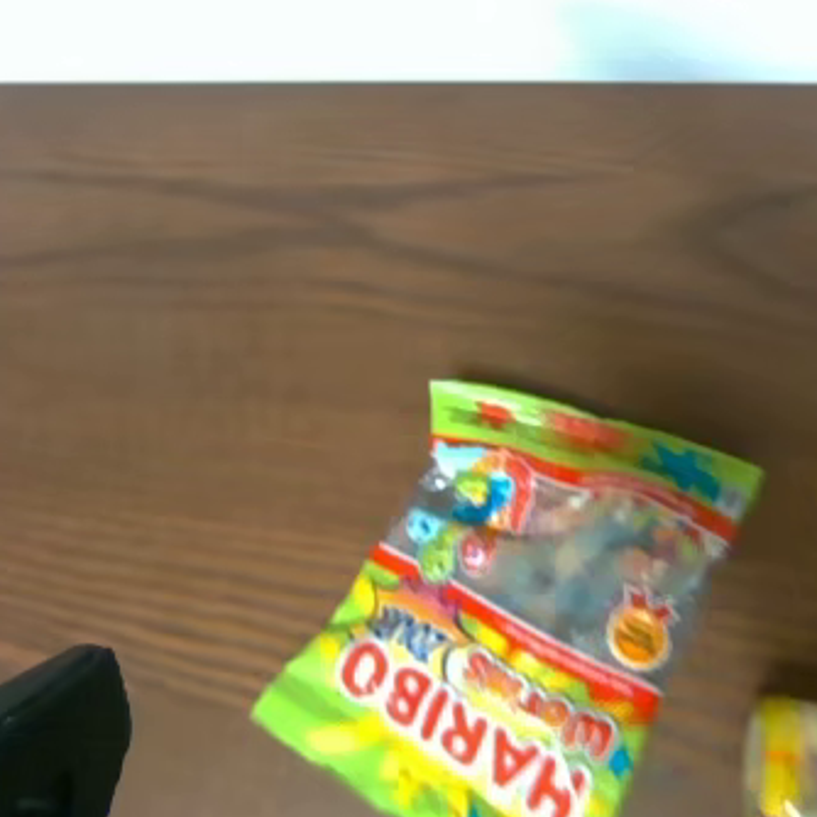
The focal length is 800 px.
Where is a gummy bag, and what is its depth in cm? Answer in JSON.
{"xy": [468, 693], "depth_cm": 30.5}
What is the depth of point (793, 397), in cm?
35.5
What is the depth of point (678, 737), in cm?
30.8
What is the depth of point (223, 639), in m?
0.354
